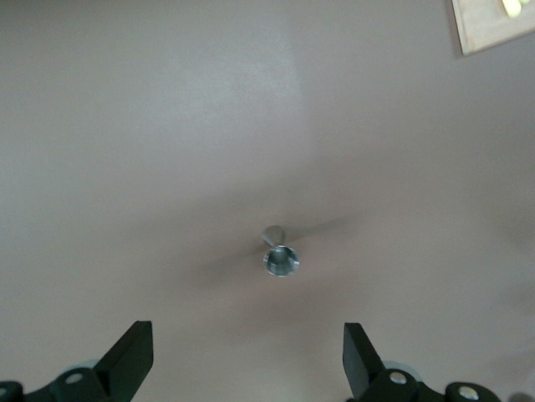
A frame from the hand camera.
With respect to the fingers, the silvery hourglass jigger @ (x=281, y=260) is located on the right.
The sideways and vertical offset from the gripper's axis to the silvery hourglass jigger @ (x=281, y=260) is 26 millimeters right and 50 millimeters down.
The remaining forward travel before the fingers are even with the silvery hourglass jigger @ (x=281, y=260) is 323 millimeters.
